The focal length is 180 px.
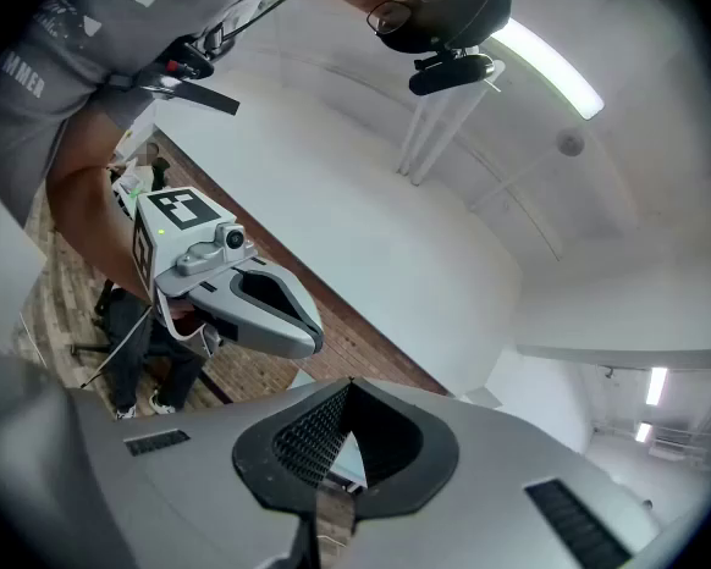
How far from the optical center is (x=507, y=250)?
1.821 meters

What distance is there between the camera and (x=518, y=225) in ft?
5.036

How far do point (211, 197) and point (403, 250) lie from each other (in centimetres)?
200.3

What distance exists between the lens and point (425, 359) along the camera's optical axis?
4.786ft

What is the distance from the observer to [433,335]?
150.2 centimetres

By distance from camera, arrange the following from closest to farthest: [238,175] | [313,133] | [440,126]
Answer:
[440,126]
[238,175]
[313,133]

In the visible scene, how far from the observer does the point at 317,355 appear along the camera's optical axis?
4.807ft

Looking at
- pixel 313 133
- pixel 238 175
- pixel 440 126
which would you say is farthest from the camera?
pixel 313 133

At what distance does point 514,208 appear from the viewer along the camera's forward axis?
144.2 centimetres

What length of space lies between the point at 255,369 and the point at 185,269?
5.205 feet

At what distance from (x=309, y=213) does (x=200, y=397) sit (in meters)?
1.925

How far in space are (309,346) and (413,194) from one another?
6.325 ft

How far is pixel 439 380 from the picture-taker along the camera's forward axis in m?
1.452

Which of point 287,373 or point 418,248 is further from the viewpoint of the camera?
point 418,248

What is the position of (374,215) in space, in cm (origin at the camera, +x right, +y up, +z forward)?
(17.0, 61.6, 158.6)

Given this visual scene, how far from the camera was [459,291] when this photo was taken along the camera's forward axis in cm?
161.7

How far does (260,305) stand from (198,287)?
65 millimetres

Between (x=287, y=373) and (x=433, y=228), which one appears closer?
(x=287, y=373)

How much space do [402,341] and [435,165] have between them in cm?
180.8

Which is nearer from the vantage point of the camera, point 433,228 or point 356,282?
point 356,282

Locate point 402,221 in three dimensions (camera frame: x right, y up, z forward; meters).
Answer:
(0.432, 0.578, 1.624)

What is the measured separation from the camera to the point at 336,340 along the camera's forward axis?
151.0 cm

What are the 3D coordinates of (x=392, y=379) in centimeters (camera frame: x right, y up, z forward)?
(33.8, -84.9, 153.2)
